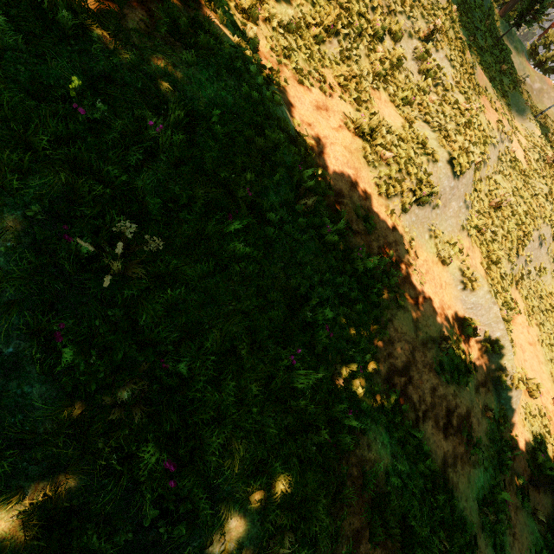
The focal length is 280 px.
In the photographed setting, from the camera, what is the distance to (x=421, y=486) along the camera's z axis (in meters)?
4.84

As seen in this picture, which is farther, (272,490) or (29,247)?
(272,490)

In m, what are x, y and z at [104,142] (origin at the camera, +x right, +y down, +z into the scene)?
(-1.70, -1.32, 2.72)

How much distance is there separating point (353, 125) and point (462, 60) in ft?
29.9

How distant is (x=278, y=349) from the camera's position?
127 inches

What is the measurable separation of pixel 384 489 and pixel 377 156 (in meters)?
7.93

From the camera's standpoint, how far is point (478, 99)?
42.8 feet

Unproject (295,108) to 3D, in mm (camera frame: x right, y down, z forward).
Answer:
(445, -4027, 6625)

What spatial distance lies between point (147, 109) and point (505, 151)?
705 inches

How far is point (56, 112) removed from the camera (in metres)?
2.62

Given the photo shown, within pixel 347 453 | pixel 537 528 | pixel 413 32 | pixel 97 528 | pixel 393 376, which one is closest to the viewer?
pixel 97 528

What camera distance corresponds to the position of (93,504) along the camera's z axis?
2.44 m

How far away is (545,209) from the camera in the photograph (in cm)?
1440

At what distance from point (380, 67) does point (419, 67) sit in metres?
2.63

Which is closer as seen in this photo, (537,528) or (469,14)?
(537,528)

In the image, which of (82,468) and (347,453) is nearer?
(82,468)

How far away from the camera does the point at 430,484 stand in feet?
16.5

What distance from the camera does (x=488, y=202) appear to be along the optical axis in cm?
1288

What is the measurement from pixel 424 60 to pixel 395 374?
11.9 meters

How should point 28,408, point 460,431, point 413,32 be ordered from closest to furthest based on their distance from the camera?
1. point 28,408
2. point 460,431
3. point 413,32

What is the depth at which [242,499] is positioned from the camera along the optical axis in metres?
2.69

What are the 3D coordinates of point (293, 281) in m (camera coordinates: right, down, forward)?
(0.25, 0.07, 4.31)

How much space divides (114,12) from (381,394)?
22.0 feet
